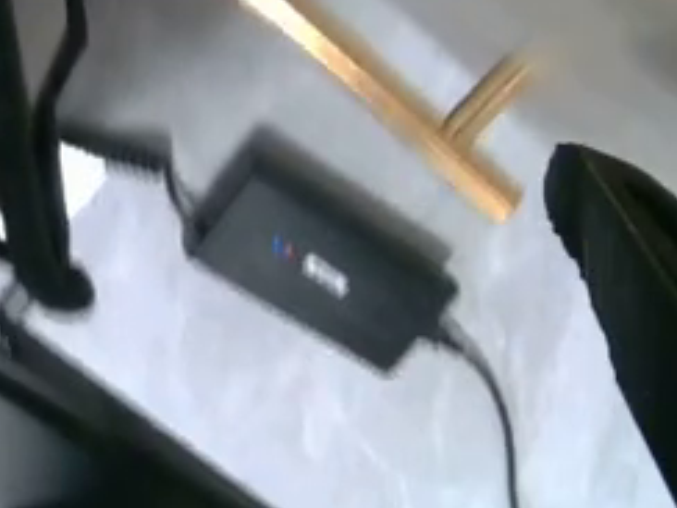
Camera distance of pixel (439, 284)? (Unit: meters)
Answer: Estimated at 0.730 m.
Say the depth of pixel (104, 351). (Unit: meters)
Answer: Depth: 0.743 m.
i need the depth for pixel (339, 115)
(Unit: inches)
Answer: The depth is 26.0 in.
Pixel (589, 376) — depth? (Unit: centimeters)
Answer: Roughly 83.7 cm from the viewpoint.
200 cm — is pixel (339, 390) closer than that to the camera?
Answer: yes
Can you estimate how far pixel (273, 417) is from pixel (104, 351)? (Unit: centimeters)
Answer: roughly 16.0 cm
